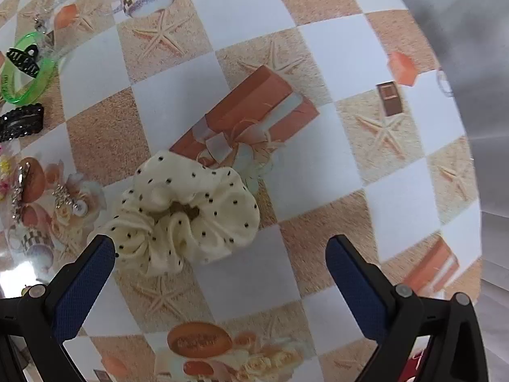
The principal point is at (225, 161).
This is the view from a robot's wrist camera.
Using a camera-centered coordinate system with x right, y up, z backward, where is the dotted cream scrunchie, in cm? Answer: (-1.9, -2.8, -14.2)
